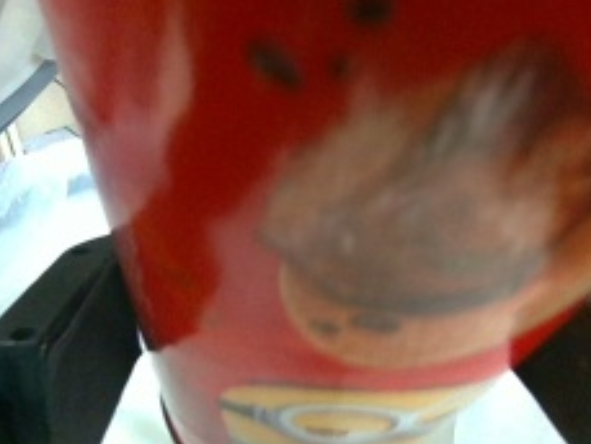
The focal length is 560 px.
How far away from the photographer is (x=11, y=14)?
0.179m

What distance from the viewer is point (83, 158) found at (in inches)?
9.00

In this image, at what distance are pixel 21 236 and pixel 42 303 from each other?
0.469 feet

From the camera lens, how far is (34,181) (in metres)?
0.213

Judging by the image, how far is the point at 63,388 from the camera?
0.227 feet

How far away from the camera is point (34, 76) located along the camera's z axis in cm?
21.6

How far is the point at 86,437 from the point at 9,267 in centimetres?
13.1

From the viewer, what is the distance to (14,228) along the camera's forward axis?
19.8cm

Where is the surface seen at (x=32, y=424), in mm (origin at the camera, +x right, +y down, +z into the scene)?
(-33, 25, 68)

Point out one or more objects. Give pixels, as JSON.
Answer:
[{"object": "can", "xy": [398, 176]}]

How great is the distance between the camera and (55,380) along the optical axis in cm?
6.7

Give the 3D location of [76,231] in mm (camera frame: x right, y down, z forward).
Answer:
(-89, 4, 223)

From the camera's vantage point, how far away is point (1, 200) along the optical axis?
0.652ft
